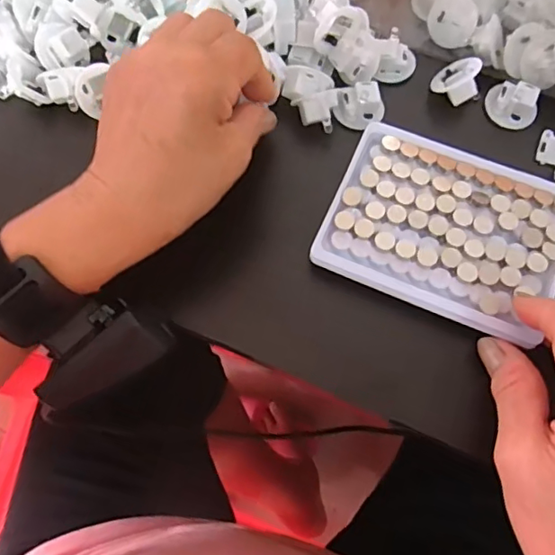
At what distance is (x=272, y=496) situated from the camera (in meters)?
0.78

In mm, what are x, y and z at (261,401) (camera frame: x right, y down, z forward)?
(-28, 217, 957)

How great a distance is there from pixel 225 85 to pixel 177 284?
0.16 m

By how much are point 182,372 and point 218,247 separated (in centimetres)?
20.6

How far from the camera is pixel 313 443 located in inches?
37.90

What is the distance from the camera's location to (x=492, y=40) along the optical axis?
0.34 meters

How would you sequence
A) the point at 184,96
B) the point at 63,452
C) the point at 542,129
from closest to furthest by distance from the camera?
the point at 184,96 → the point at 542,129 → the point at 63,452

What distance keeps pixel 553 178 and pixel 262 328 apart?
21.0cm

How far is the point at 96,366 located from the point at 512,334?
0.704ft

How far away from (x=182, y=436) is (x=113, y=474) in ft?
0.23

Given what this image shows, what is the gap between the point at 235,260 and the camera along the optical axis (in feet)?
1.23

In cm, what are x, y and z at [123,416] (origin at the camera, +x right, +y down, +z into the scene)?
(-14.2, 12.9, 51.1)

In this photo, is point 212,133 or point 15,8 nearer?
point 212,133

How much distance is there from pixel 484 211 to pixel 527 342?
76mm

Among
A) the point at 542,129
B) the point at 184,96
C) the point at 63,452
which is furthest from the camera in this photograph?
the point at 63,452

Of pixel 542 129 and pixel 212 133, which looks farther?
pixel 542 129

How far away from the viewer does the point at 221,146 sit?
26.5 centimetres

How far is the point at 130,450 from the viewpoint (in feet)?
1.67

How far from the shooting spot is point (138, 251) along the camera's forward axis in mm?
265

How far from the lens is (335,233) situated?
30.4cm

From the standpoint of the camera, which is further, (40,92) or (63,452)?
(63,452)

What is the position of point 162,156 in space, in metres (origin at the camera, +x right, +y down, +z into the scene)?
(-0.052, -0.055, 0.248)

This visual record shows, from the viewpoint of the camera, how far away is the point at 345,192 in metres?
0.31
